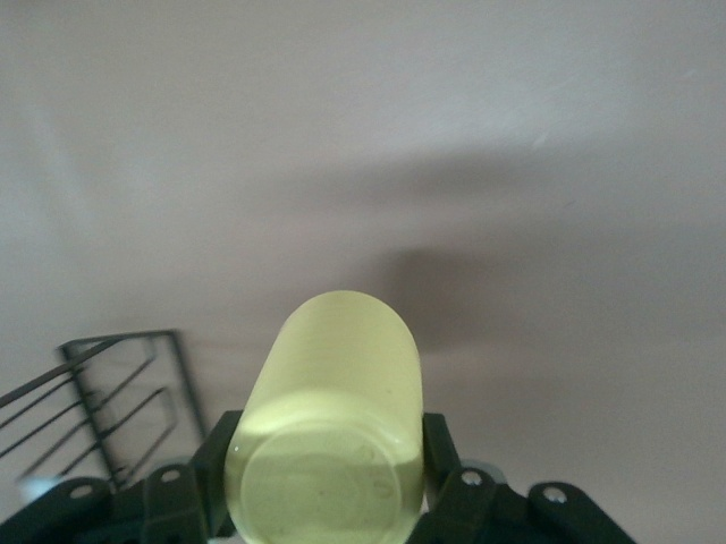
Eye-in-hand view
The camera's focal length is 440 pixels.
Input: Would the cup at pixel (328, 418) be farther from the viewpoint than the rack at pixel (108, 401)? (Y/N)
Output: N
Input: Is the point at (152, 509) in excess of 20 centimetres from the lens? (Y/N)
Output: N
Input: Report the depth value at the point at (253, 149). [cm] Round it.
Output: 34
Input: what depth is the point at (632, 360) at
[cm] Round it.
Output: 32
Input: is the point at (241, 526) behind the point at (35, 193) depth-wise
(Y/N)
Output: N
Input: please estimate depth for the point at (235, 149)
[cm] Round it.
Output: 34
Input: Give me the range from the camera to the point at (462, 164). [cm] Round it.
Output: 31
